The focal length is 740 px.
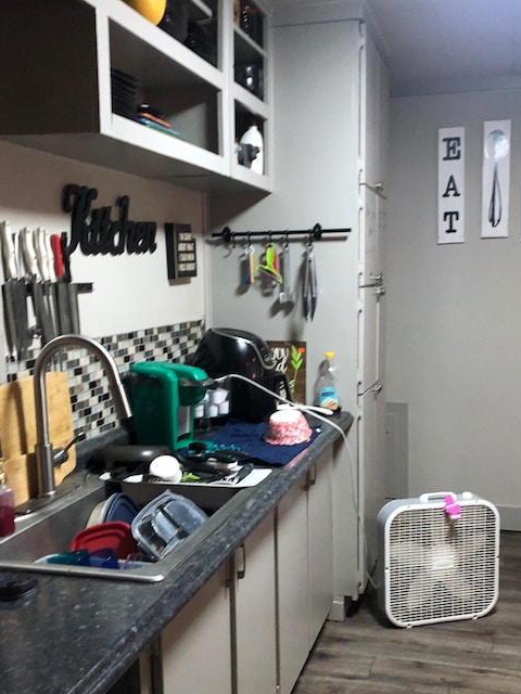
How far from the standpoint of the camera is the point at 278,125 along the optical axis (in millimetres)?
2765

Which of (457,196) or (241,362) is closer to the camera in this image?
(241,362)

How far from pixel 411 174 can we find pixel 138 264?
6.09ft

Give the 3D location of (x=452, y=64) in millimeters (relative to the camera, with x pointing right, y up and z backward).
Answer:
(861, 1267, -3339)

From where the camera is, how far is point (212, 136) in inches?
90.2

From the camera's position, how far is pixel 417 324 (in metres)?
3.80

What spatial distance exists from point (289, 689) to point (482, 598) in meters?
0.98

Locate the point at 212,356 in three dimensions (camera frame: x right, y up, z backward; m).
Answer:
(-0.17, -0.03, -2.61)

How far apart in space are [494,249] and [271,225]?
1.41 metres

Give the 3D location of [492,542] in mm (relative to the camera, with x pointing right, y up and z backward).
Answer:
(882, -746, -2760)

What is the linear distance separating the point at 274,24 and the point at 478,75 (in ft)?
4.21

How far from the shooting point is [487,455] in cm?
377

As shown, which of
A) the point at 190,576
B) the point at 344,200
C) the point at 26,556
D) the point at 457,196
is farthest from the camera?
the point at 457,196

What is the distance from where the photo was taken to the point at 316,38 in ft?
8.82

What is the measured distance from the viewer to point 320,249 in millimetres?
2766

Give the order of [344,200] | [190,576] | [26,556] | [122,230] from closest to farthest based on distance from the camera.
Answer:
[190,576] → [26,556] → [122,230] → [344,200]

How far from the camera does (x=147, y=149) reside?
70.7 inches

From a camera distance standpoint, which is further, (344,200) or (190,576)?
(344,200)

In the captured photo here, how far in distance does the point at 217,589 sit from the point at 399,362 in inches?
96.9

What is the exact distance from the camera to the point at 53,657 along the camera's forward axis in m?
1.03

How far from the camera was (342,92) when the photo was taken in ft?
8.81

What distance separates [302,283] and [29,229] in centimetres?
120
